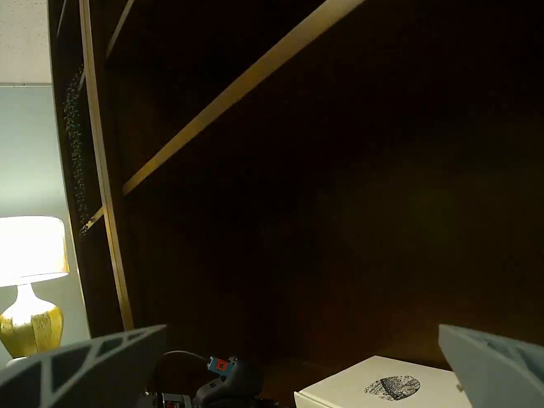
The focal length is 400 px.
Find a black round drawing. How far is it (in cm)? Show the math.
Position in the image: (395, 387)
Endpoints: (365, 390), (419, 386)
Span in the image = √((419 - 365)² + (390 - 386)²) = 54 px
Real span ≈ 7.1 cm
Depth = focal length × real span / span in the image = 400 × 7.1 / 54 = 52.6 cm
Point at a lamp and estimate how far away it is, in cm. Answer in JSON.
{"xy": [19, 251], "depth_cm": 178.8}
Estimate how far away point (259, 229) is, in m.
0.879
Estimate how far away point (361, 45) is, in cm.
29.7
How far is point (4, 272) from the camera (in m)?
1.758
